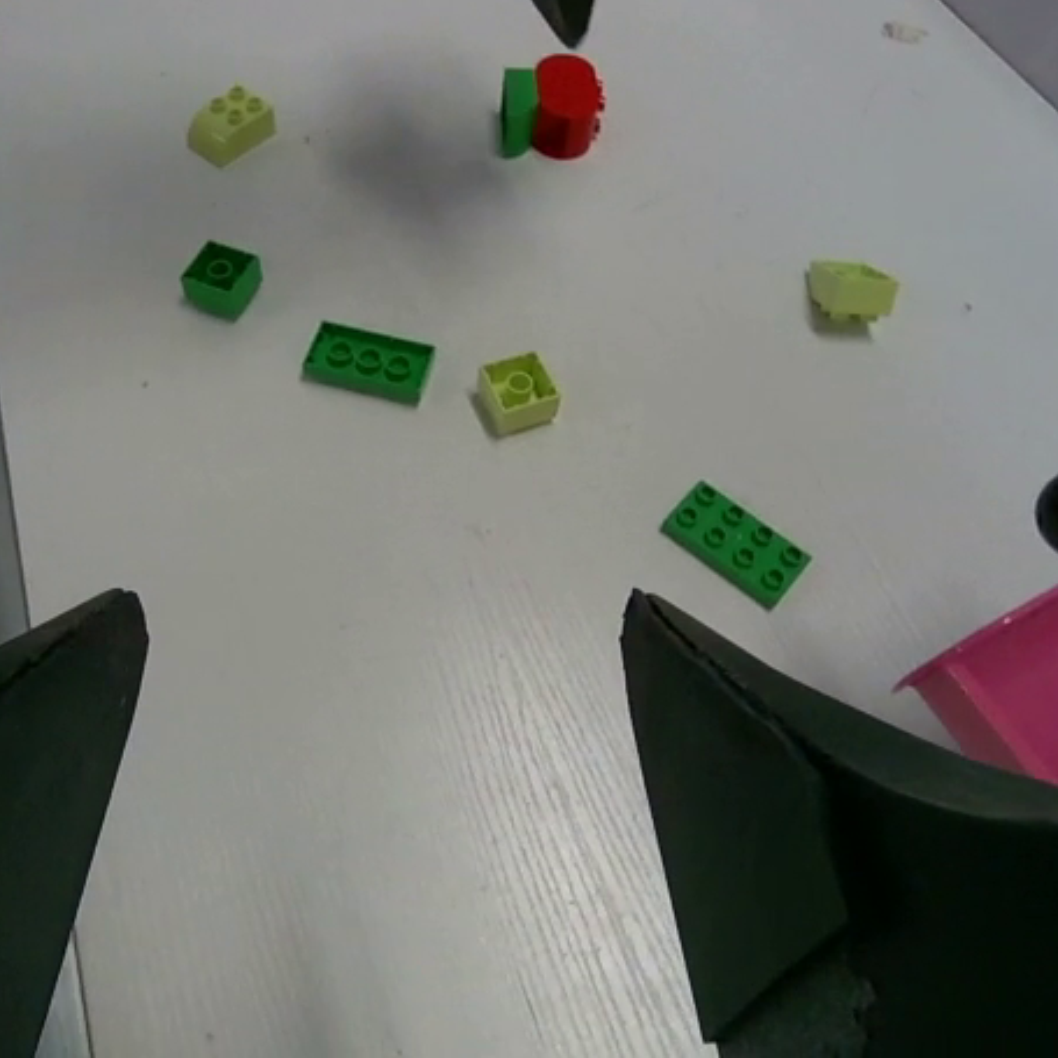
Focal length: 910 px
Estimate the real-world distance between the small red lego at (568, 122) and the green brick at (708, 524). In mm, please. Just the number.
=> 273
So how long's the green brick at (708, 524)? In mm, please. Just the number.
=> 61
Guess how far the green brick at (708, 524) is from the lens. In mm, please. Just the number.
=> 434
